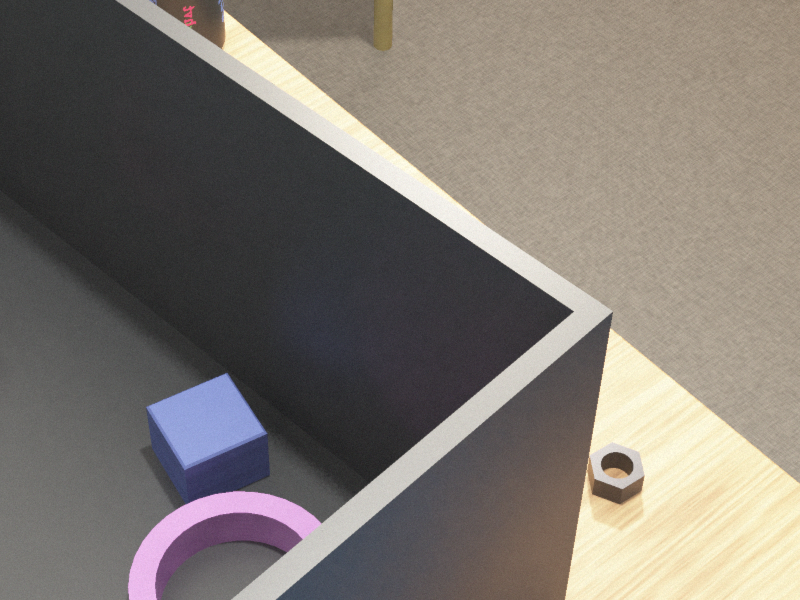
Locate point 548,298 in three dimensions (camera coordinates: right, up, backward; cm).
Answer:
(5.8, 0.1, -66.5)

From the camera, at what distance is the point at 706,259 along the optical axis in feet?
7.511

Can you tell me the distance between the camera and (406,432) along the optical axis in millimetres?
809

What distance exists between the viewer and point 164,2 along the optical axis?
1.030 metres

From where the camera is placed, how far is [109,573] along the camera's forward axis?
2.719 ft

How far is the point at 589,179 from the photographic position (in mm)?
2388

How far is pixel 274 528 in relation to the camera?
82.9cm

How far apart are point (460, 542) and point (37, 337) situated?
1.145 feet

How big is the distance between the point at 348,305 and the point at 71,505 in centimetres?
18.8

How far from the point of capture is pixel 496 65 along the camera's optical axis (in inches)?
100.33

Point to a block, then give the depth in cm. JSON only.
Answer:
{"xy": [208, 439], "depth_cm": 83.8}

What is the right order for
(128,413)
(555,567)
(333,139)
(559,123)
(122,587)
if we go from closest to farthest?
(333,139) < (555,567) < (122,587) < (128,413) < (559,123)

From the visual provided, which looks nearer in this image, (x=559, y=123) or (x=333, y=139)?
(x=333, y=139)

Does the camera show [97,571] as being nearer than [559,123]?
Yes

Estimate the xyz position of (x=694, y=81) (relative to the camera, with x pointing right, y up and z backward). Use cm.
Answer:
(43.6, 32.4, -253.2)

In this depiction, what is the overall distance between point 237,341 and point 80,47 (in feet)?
0.559

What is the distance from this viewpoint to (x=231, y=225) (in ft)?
2.690

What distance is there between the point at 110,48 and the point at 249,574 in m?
0.261
